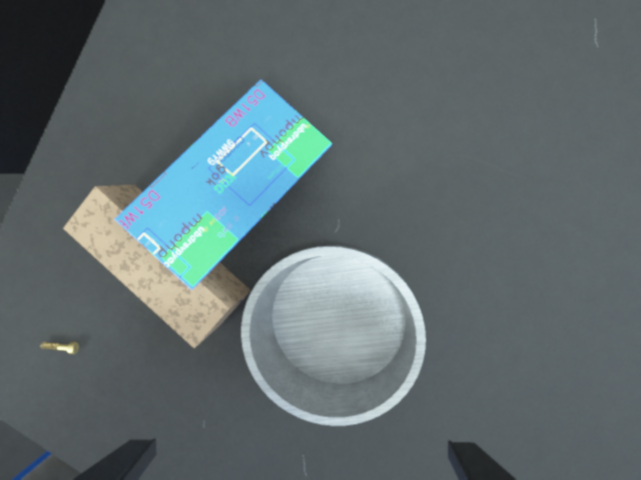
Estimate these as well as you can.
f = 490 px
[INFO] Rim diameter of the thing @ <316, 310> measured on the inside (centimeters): 9.0 cm
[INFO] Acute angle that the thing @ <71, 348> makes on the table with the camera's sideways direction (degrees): 2 deg
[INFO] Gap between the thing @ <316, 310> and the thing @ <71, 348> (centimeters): 12.8 cm
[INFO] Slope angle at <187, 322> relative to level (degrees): 0 deg
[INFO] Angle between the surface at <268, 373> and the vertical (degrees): 6 deg
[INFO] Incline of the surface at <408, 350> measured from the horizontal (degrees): 81 deg
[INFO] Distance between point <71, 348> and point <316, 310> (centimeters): 16.5 cm
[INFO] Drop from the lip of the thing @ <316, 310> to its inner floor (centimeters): 3.4 cm
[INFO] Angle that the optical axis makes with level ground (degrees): 79 deg
